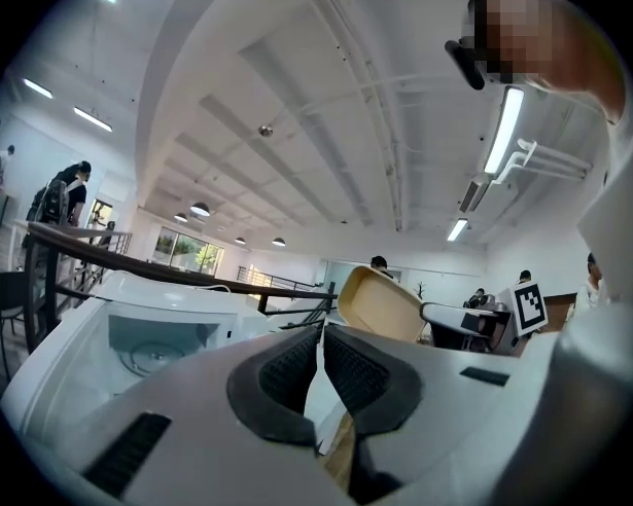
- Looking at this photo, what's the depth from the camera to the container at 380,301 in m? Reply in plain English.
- Roughly 0.27m from the viewpoint.
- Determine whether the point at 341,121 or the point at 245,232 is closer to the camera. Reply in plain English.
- Going with the point at 341,121.
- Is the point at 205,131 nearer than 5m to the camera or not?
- yes
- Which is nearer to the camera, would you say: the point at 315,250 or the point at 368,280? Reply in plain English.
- Closer: the point at 368,280
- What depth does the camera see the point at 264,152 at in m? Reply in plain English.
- It's roughly 3.17m from the lens.
